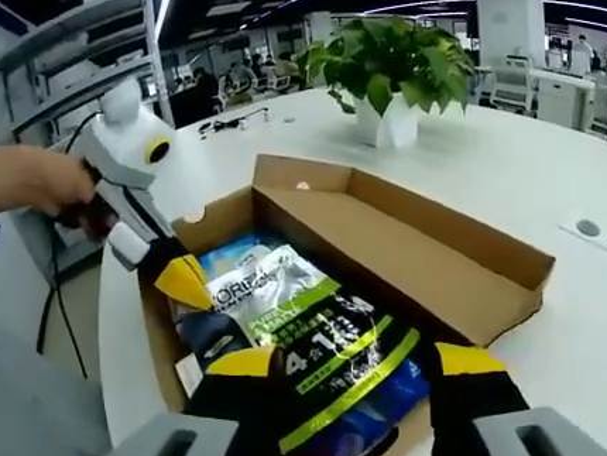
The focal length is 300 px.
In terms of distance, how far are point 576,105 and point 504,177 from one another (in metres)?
2.693

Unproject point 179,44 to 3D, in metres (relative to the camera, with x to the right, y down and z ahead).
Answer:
(-2.900, -3.919, 5.246)

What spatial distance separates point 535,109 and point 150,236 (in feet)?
10.762

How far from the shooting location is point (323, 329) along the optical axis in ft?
0.602

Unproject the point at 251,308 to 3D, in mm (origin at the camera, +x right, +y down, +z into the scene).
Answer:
(-40, 60, 215)

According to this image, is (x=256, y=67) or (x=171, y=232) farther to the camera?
(x=256, y=67)

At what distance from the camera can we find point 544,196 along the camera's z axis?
35.5 cm

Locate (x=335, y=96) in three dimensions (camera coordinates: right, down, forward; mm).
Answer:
(72, -333, 701)

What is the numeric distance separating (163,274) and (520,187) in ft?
1.669

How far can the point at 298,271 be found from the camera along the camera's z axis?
24.1 centimetres

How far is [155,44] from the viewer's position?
5.249 feet

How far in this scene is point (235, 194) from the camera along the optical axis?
340 millimetres

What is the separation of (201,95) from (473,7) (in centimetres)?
518.1

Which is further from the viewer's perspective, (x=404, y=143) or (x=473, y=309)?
(x=404, y=143)

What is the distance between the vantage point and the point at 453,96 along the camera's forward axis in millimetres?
491

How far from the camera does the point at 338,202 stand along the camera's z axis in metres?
0.364

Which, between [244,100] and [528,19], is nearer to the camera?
[528,19]

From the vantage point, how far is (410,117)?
59.1 cm

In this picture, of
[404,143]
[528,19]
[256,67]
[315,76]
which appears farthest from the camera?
[256,67]

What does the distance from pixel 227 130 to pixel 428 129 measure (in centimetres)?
75.5

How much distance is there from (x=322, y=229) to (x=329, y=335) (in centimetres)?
10.0

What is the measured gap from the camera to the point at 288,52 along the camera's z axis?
5919 millimetres

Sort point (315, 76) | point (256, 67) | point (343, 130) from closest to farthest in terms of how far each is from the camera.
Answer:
point (315, 76) < point (343, 130) < point (256, 67)
